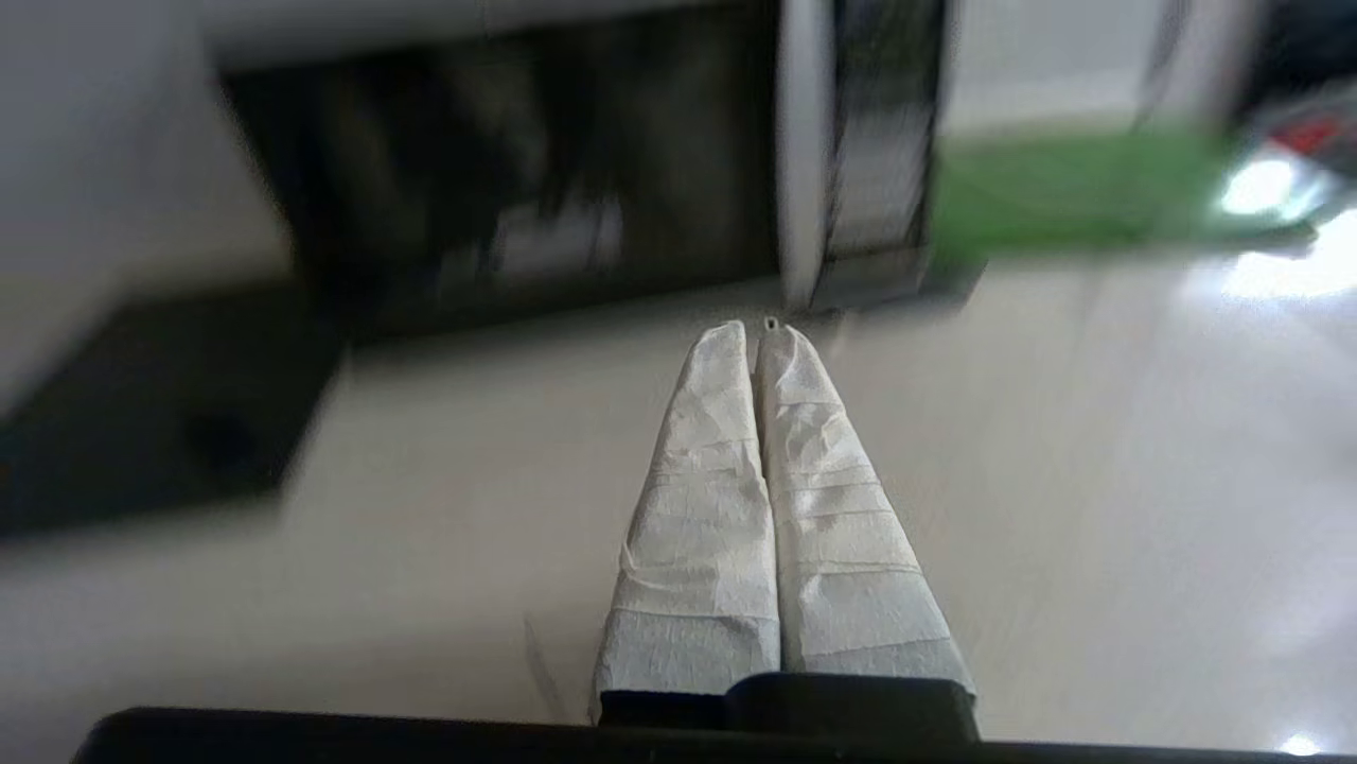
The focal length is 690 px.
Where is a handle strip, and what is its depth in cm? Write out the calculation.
Location: (803, 149)
Edge pixels: (776, 154), (830, 154)
Apparent span = 830 - 776 = 54 px
True span ≈ 3.9 cm
Depth = focal length × true span / apparent span = 690 × 3.9 / 54 = 49.8 cm
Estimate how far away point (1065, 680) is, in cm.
33.5
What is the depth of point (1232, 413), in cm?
45.8
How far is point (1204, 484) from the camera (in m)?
0.419
